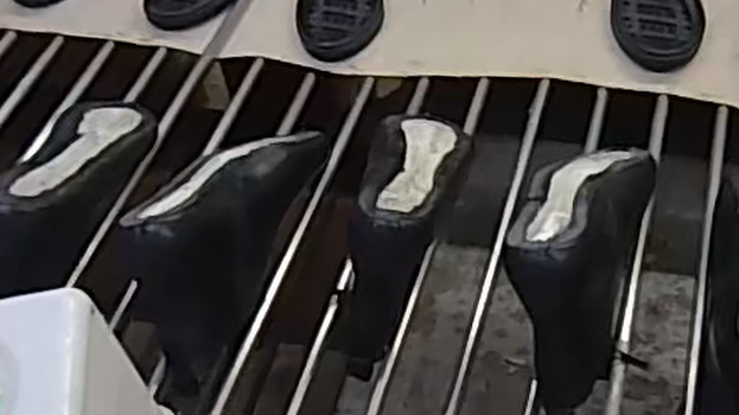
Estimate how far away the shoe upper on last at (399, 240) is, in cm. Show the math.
Endpoints: (432, 115), (348, 374)
True size ≈ 21.3 cm
Size in pixels = sqrt((432 - 348)^2 + (374 - 115)^2) = 272 px
Focal length ≈ 930 px
Depth = focal length * true size / size in pixels = 930 * 21.3 / 272 = 72.8 cm
